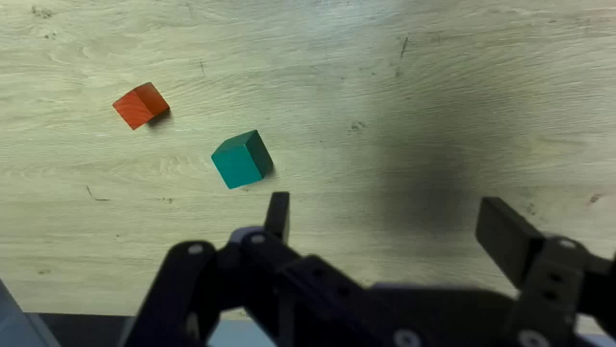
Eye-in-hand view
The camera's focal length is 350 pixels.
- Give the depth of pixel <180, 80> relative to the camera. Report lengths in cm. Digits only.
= 43.3
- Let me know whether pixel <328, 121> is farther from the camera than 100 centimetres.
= no
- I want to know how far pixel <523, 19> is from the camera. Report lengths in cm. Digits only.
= 35.3
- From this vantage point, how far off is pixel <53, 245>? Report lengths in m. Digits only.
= 0.608
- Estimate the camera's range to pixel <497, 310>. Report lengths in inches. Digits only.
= 3.5
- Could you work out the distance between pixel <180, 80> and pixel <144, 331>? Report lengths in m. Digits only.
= 0.405
